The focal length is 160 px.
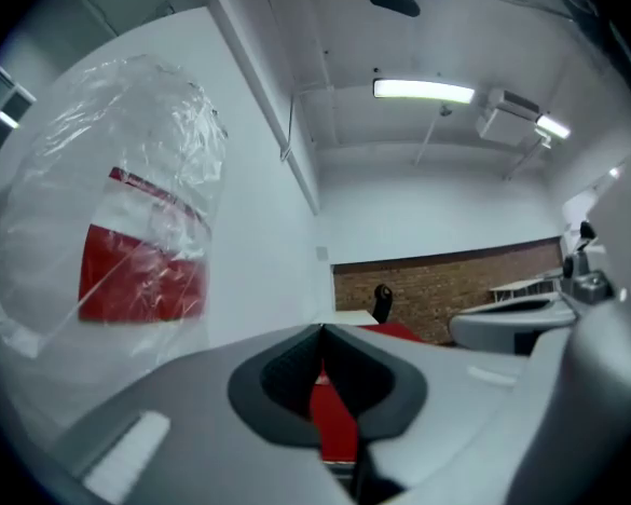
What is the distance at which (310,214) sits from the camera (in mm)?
1866

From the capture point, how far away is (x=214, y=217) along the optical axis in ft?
1.48

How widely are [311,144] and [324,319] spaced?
6.789 ft

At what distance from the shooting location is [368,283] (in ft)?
7.00

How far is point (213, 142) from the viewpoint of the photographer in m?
0.14

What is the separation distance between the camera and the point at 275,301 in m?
0.84

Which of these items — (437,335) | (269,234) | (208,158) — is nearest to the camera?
(208,158)

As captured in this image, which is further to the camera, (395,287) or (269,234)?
(395,287)

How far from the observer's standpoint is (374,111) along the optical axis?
4.955 ft

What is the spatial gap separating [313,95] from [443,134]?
1934 mm

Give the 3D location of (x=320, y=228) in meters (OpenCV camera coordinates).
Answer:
(0.075, -0.336, 2.225)

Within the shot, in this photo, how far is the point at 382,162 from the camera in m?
2.27

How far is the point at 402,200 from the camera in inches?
82.49

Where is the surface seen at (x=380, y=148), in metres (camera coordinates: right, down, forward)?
(0.946, -1.512, 2.014)

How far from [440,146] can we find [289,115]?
7.522 ft

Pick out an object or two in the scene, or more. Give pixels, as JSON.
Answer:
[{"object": "big water bottle", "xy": [109, 236]}]

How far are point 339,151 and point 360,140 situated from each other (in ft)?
1.14

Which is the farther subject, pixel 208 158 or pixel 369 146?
pixel 369 146
